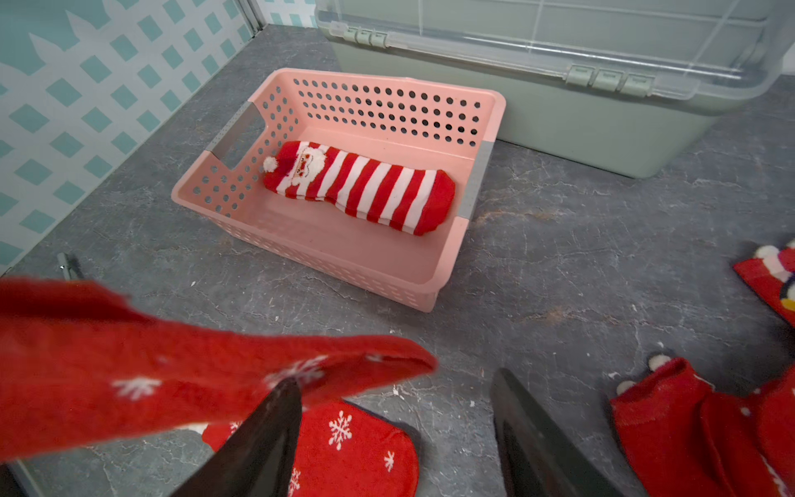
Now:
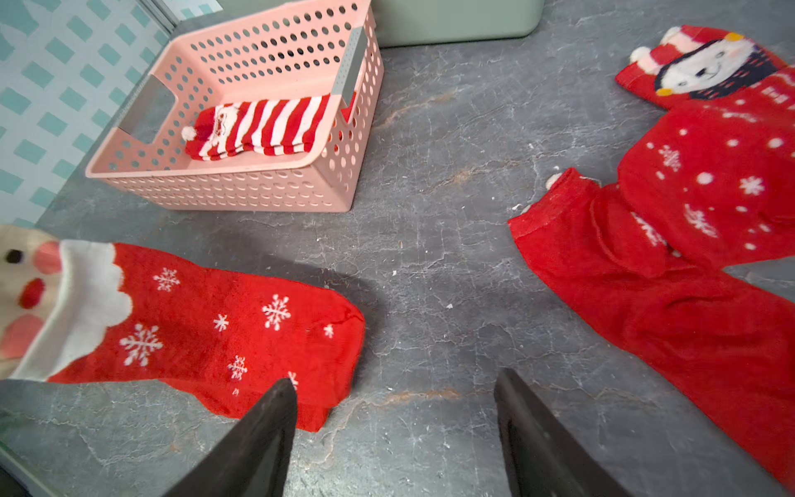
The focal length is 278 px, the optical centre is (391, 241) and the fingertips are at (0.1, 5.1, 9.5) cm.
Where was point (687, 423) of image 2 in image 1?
out of view
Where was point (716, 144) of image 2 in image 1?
out of view
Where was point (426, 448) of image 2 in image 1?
out of view
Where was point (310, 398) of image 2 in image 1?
out of view
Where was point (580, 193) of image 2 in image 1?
[690, 391]
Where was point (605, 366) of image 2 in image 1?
out of view
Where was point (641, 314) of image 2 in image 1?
out of view
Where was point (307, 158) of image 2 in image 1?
[427, 285]
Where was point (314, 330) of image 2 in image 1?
[375, 459]
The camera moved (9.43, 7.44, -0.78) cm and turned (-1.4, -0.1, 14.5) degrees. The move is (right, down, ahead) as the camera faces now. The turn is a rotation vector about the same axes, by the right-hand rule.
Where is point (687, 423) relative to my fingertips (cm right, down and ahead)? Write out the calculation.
Match in image 1: out of view, so can't triangulate
Depth by eye ≈ 15.7 cm
Right of the camera ≈ 16.8 cm
Down from the camera ≈ 9.6 cm
Offset = (right, down, depth) - fingertips = (16.8, 9.6, 15.7) - (0.1, 5.1, 9.5) = (16.7, 4.5, 6.2) cm
Between the fingers? no
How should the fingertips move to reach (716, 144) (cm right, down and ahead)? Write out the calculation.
Match in image 1: out of view, so can't triangulate
Depth by eye ≈ 18.1 cm
Right of the camera ≈ 21.3 cm
Down from the camera ≈ -5.9 cm
Offset = (right, down, depth) - fingertips = (21.3, -5.9, 18.1) - (0.1, 5.1, 9.5) = (21.2, -11.0, 8.6) cm
Between the fingers? no
